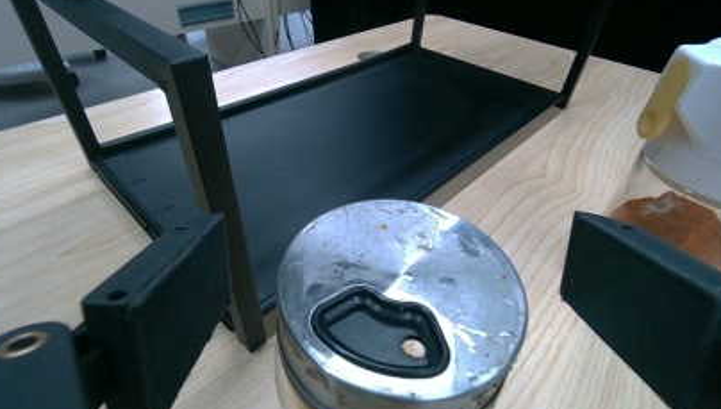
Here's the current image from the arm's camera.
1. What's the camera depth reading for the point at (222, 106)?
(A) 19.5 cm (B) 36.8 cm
(B)
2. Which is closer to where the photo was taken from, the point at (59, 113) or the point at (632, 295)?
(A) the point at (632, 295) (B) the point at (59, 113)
(A)
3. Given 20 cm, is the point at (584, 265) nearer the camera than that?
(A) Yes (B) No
(A)
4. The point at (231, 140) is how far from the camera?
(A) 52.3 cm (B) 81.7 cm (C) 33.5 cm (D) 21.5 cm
(C)
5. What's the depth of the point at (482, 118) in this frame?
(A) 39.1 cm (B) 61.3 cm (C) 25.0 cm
(A)
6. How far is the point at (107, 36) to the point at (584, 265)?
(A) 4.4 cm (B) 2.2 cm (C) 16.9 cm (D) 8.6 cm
(C)
